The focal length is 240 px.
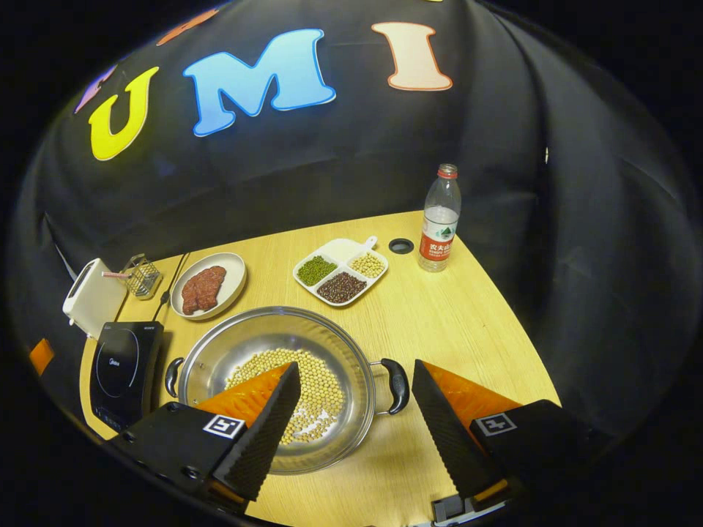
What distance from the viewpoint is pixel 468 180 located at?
56.5 centimetres

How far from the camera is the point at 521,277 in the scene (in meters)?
0.631

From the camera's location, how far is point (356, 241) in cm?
55.8

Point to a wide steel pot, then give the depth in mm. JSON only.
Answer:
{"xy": [266, 339], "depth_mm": 336}

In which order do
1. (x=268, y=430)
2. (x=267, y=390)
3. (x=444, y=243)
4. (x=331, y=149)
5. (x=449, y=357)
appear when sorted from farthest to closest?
(x=331, y=149)
(x=444, y=243)
(x=449, y=357)
(x=267, y=390)
(x=268, y=430)

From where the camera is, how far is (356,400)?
25.3cm

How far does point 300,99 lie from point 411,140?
0.295 m

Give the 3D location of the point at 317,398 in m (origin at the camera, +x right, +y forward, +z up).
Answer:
(-0.048, 0.274, -0.212)

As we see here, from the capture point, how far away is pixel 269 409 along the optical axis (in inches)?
3.16

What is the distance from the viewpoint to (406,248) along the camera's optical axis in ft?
1.672

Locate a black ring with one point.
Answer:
(401, 246)

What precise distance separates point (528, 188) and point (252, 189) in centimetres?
80.3

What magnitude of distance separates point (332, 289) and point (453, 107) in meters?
0.587

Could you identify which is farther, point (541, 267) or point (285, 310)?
point (541, 267)

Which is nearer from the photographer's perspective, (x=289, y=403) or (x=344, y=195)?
(x=289, y=403)

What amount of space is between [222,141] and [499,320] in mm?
727

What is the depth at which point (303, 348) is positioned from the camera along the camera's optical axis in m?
0.332

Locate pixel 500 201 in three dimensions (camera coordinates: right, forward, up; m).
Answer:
(0.444, 0.580, 0.214)

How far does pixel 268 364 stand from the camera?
32.0 cm

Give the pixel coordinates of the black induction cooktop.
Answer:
(124, 369)

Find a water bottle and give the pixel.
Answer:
(439, 220)
